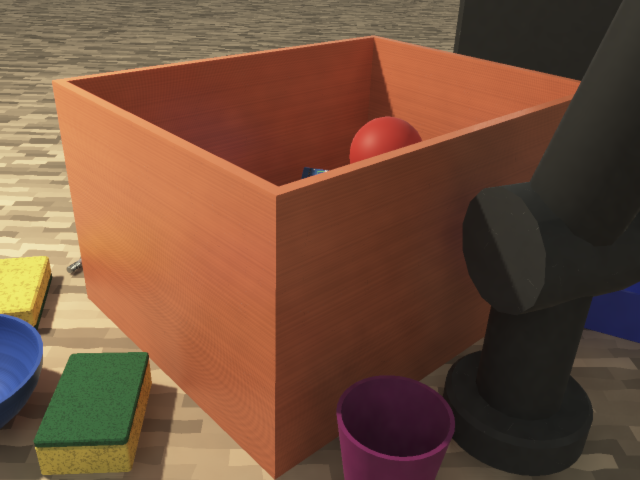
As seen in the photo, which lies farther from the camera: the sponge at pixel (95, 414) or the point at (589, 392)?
The point at (589, 392).
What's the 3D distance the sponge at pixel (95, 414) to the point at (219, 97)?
13.3 inches.
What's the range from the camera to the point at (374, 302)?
17.4 inches.
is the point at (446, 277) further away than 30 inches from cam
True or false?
False.
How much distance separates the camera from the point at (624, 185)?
13.5 inches.
